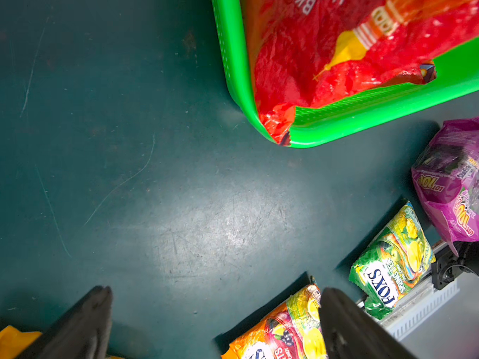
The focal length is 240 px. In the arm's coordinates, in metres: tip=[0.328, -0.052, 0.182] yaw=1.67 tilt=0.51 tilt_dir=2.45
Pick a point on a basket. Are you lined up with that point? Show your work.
Basket: at (467, 67)
Going straight down, the gripper lands at: (158, 201)
Offset right in the picture ≈ 0.371 m
Offset up in the picture ≈ 0.142 m
Picture right, in the arm's axes = (cos(yaw), sin(yaw)) = (cos(1.67), sin(1.67)) = (-0.099, 0.995)
Picture up, in the arm's axes = (-sin(yaw), cos(yaw)) = (-0.995, -0.099)
Move = offset right * picture right + offset up * picture up = 0.371 * (-0.099, 0.995) + 0.142 * (-0.995, -0.099) = (-0.178, 0.355) m
Target = tip + move = (0.328, -0.052) + (-0.178, 0.355) = (0.150, 0.303) m
Length of the move = sqrt((-0.178)^2 + 0.355^2) = 0.397 m
Lined up (within 0.02 m)? 0.397 >= 0.02, so no
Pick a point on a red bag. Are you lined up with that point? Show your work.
Red bag: at (345, 26)
Going straight down, the gripper lands at: (158, 201)
Offset right in the picture ≈ 0.082 m
Offset up in the picture ≈ 0.117 m
Picture right, in the arm's axes = (cos(yaw), sin(yaw)) = (cos(1.67), sin(1.67)) = (-0.099, 0.995)
Picture up, in the arm's axes = (-sin(yaw), cos(yaw)) = (-0.995, -0.099)
Move = offset right * picture right + offset up * picture up = 0.082 * (-0.099, 0.995) + 0.117 * (-0.995, -0.099) = (-0.125, 0.070) m
Target = tip + move = (0.328, -0.052) + (-0.125, 0.070) = (0.203, 0.018) m
Length of the move = sqrt((-0.125)^2 + 0.070^2) = 0.143 m
Lined up (within 0.02 m)? 0.143 >= 0.02, so no
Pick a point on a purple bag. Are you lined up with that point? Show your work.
Purple bag: at (462, 168)
Going straight down, the gripper lands at: (158, 201)
Offset right in the picture ≈ 0.432 m
Offset up in the picture ≈ 0.018 m
Picture right, in the arm's axes = (cos(yaw), sin(yaw)) = (cos(1.67), sin(1.67)) = (-0.099, 0.995)
Picture up, in the arm's axes = (-sin(yaw), cos(yaw)) = (-0.995, -0.099)
Move = offset right * picture right + offset up * picture up = 0.432 * (-0.099, 0.995) + 0.018 * (-0.995, -0.099) = (-0.061, 0.428) m
Target = tip + move = (0.328, -0.052) + (-0.061, 0.428) = (0.267, 0.376) m
Length of the move = sqrt((-0.061)^2 + 0.428^2) = 0.432 m
Lined up (within 0.02 m)? 0.432 >= 0.02, so no
